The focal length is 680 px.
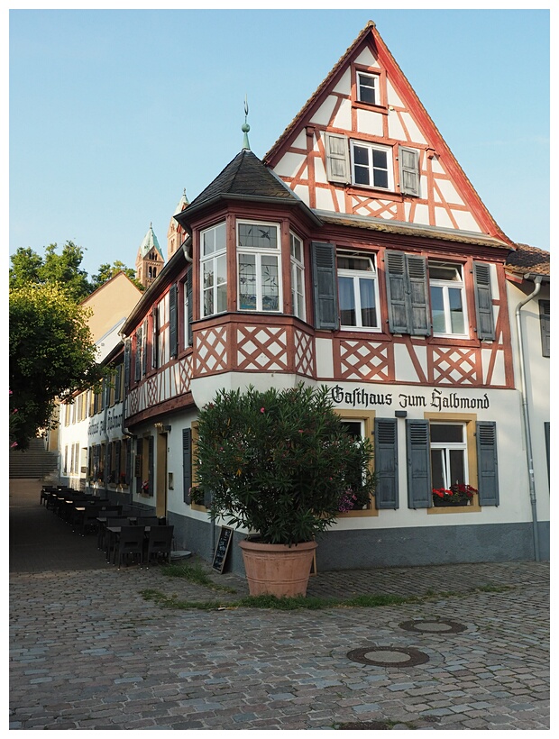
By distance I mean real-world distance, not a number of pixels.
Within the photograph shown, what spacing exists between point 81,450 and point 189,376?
22.4m

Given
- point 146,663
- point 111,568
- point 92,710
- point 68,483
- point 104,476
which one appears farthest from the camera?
point 68,483

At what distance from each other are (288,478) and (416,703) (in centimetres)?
387

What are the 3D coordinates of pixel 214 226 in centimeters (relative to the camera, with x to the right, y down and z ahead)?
(-115, -251, 1197)

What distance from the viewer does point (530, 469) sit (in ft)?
45.0

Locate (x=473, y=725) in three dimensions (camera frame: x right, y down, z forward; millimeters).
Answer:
(1348, 2474, 4719)

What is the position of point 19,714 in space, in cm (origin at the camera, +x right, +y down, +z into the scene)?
(-189, 251, 495)

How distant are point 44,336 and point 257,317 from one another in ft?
24.2

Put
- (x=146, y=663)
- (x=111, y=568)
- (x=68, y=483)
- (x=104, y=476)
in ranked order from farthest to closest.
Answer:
(x=68, y=483) > (x=104, y=476) > (x=111, y=568) > (x=146, y=663)

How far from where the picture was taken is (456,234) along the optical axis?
13984 mm

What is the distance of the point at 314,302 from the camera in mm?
12430

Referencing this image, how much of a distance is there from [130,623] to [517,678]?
448cm

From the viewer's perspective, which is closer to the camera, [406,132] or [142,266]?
[406,132]

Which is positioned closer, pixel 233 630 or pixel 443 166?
pixel 233 630

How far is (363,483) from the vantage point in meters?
11.0

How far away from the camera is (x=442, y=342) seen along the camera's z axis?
13508 millimetres

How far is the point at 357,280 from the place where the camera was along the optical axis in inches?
521

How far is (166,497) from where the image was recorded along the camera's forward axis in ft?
56.6

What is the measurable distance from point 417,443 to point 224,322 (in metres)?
4.50

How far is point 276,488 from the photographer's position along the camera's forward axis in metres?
8.88

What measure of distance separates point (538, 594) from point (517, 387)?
199 inches

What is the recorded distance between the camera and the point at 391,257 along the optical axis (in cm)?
1332

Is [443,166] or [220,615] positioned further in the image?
[443,166]
